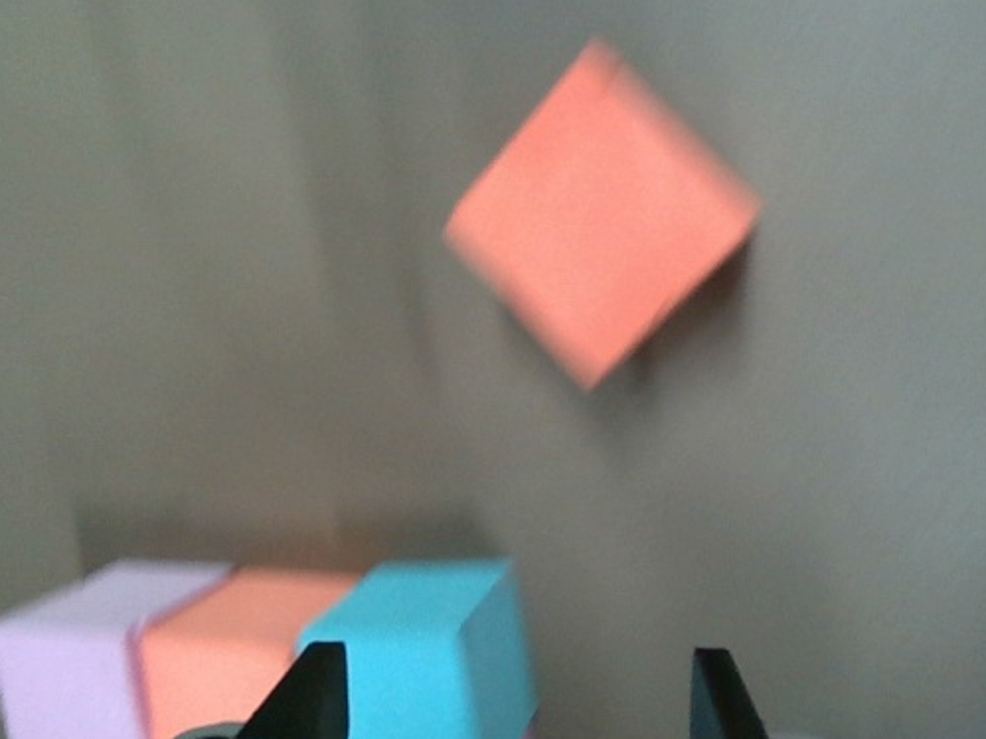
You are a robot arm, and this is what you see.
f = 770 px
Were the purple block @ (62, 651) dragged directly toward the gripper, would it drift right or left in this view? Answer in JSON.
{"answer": "right"}
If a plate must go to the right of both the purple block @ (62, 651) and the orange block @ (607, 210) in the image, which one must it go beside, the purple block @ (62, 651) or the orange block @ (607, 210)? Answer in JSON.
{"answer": "the orange block"}
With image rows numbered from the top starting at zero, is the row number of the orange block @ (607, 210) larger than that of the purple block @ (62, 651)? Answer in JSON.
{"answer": "no"}
